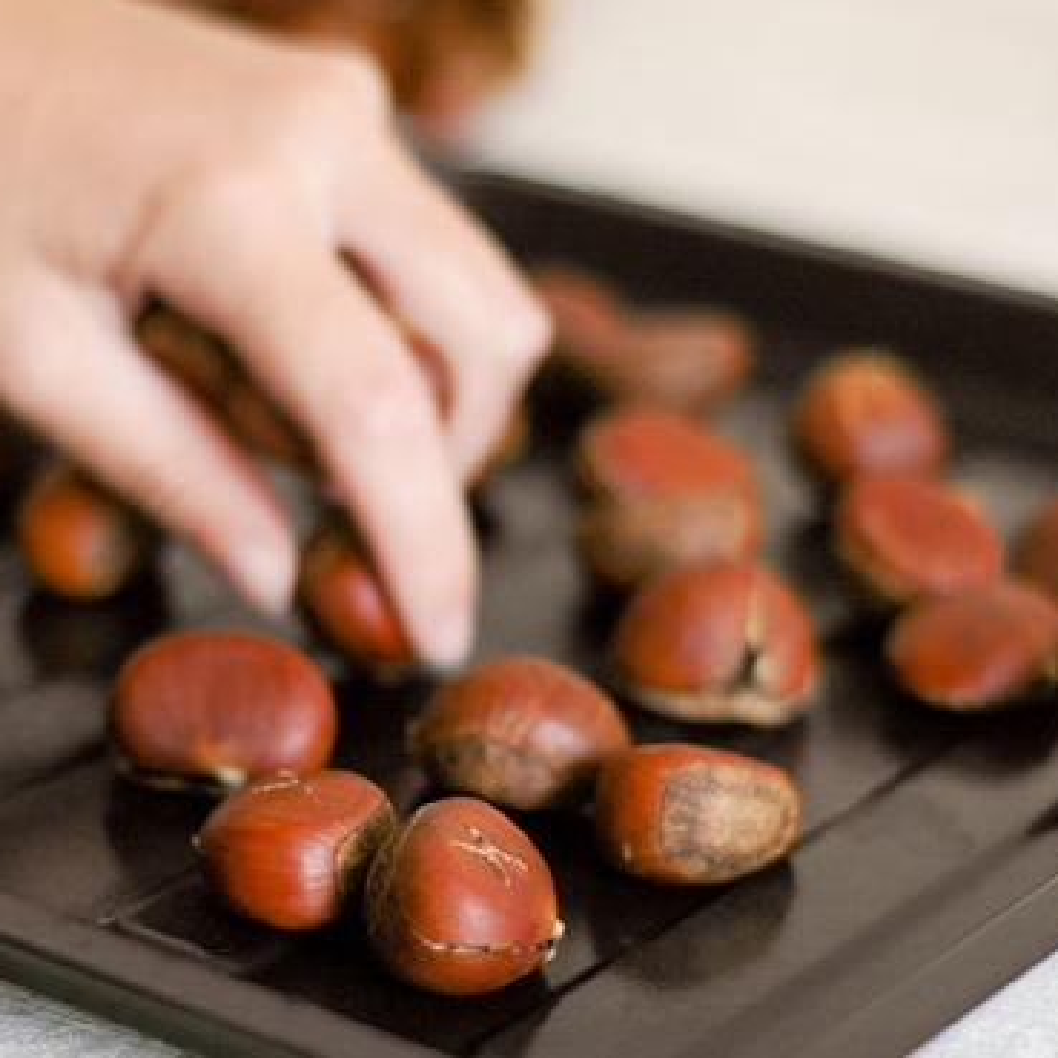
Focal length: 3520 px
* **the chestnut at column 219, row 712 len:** 0.031 m
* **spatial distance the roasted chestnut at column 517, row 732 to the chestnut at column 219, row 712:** 0.041 m
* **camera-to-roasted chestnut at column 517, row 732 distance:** 0.473 m
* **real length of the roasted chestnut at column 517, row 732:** 0.030 m
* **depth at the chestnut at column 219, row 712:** 0.479 m
